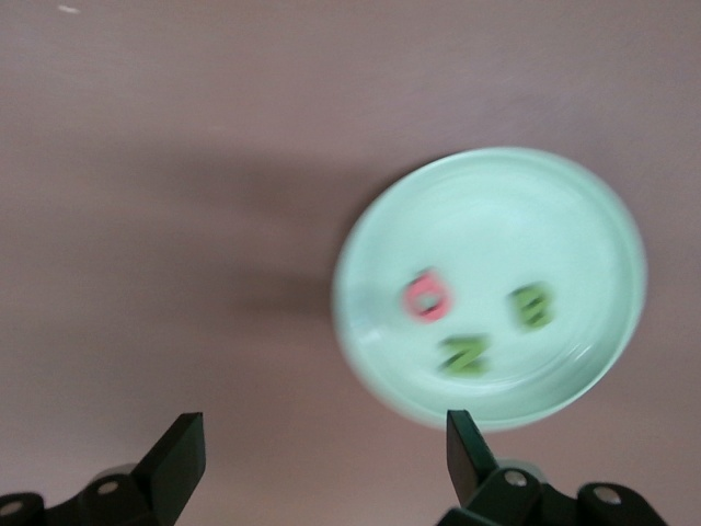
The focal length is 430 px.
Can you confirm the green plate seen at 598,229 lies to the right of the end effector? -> yes
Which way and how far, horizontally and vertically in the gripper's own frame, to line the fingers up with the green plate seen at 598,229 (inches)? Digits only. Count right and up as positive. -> (6.9, 2.7)
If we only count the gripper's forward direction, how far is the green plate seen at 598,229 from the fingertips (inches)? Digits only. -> 4.8
